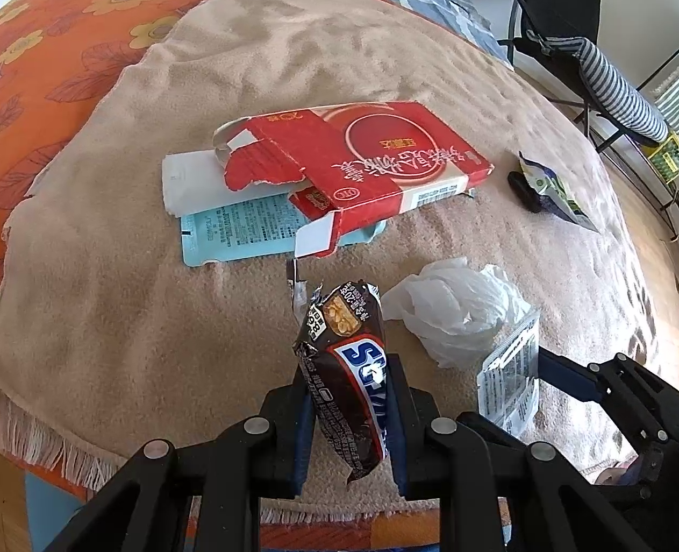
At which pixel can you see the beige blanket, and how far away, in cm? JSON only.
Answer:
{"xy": [184, 316], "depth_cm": 13.2}

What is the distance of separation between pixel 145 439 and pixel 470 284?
0.529 feet

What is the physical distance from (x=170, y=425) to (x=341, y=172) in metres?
0.128

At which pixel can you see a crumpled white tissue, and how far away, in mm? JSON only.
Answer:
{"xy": [448, 310], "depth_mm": 142}

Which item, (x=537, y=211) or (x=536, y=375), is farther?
(x=537, y=211)

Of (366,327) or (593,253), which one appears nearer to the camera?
(366,327)

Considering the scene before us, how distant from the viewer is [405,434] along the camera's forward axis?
7.5 centimetres

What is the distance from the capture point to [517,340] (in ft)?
0.472

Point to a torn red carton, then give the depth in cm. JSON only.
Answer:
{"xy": [357, 165], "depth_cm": 13.8}

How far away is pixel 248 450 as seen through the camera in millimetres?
68

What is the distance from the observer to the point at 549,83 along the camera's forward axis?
4.576ft

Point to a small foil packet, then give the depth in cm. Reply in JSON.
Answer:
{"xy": [555, 189], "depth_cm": 23.3}

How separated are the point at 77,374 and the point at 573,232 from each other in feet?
1.311

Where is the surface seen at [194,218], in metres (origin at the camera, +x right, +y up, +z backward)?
(-0.068, 0.027, -0.143)

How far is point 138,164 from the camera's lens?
14.9 centimetres

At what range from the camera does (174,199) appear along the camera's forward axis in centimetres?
13.8

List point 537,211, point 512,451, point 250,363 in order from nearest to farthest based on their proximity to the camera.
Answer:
1. point 512,451
2. point 250,363
3. point 537,211

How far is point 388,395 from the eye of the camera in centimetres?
9.7

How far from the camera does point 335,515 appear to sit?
12.7cm

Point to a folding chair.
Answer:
(555, 20)

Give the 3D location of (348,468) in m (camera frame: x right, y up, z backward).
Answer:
(0.003, -0.088, -0.134)

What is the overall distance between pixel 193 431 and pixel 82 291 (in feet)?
0.264
